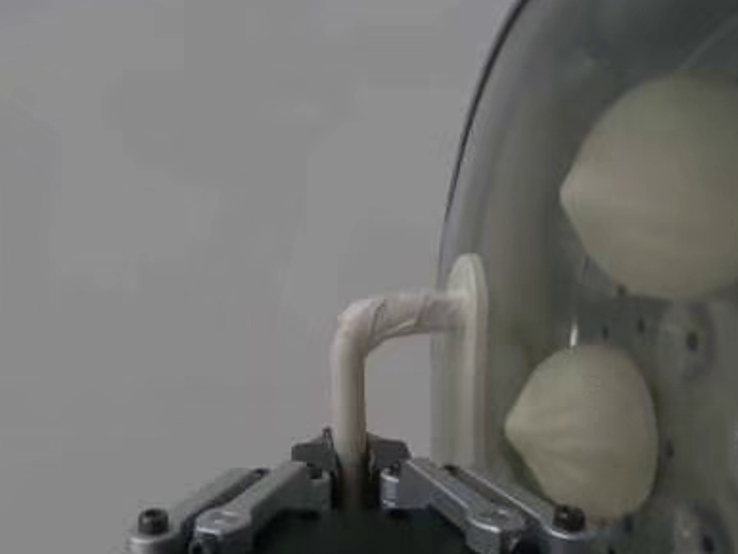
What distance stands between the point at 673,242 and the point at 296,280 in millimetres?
372

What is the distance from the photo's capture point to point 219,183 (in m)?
0.553

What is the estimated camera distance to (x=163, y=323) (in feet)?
1.692

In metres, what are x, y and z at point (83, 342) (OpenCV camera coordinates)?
(-0.233, 0.053, 0.493)

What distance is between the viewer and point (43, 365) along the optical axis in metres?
0.481

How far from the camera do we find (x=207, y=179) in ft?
1.809

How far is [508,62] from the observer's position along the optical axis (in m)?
0.245

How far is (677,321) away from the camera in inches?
10.27

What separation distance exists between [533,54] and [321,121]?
0.364m

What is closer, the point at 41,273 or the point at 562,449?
the point at 562,449

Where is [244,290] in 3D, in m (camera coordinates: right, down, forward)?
(-0.108, 0.012, 0.540)

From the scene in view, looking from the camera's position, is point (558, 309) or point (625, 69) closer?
point (625, 69)

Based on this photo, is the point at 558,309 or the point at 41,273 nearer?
the point at 558,309

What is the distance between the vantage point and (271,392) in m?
0.527

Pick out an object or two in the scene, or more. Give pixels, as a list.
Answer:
- glass lid [691,234]

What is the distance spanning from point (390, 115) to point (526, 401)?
0.372m

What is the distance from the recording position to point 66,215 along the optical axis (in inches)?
19.96

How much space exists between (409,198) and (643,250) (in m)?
0.370
